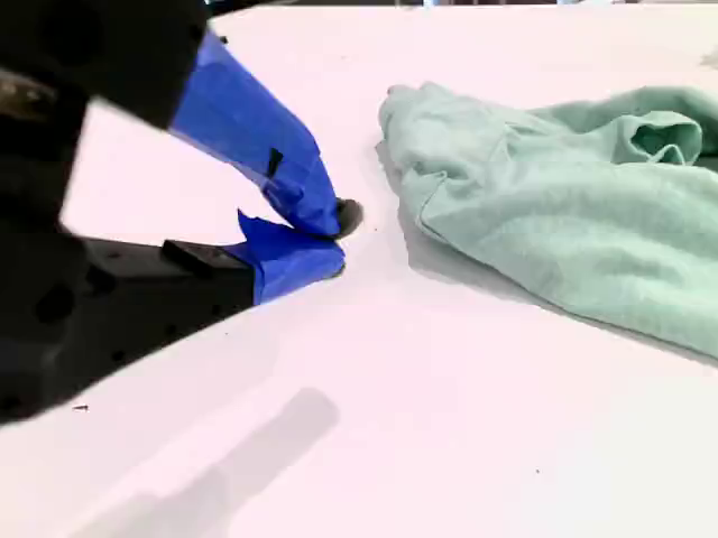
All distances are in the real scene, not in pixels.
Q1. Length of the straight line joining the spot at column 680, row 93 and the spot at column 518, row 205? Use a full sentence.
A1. The actual distance between the spot at column 680, row 93 and the spot at column 518, row 205 is close to 138 mm.

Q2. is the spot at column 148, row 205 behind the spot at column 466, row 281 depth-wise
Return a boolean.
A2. true

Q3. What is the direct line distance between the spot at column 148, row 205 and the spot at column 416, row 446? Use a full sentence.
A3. The vector from the spot at column 148, row 205 to the spot at column 416, row 446 has a length of 235 mm.

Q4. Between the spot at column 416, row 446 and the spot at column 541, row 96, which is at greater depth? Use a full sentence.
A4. Of the spot at column 416, row 446 and the spot at column 541, row 96, the more distant from the viewpoint is the spot at column 541, row 96.

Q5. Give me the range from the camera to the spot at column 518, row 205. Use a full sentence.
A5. The spot at column 518, row 205 is at a depth of 169 mm.

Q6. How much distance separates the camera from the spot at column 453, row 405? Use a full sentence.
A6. The image puts the spot at column 453, row 405 at a depth of 138 mm.

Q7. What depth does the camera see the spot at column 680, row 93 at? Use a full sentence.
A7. The distance from the camera to the spot at column 680, row 93 comes out to 240 mm.

